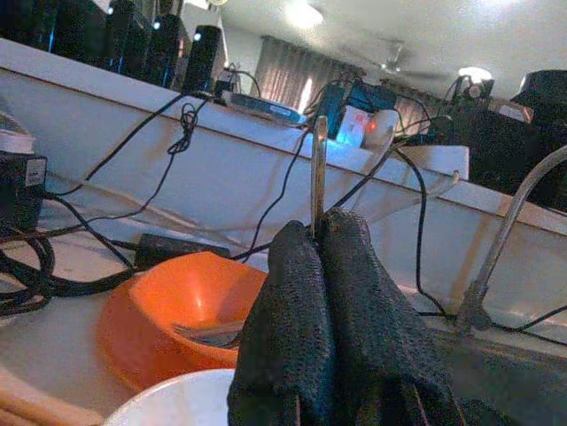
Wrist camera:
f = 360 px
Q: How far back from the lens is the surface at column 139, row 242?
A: About 49.7 centimetres
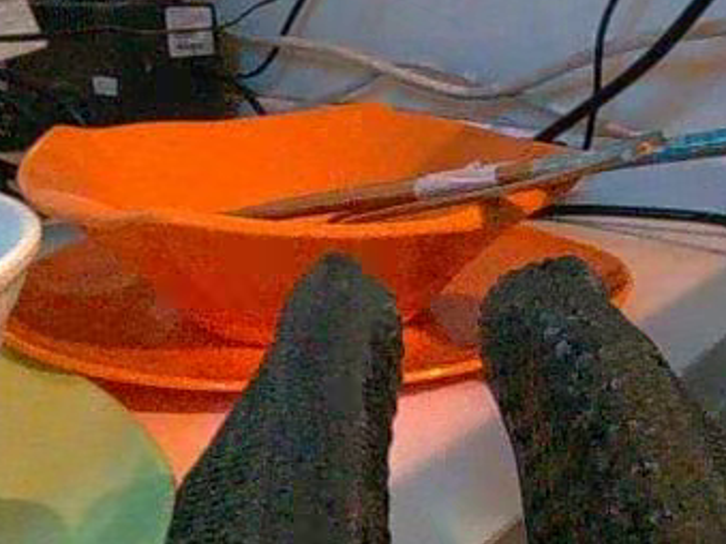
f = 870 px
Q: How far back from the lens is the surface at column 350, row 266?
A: About 10.2 centimetres
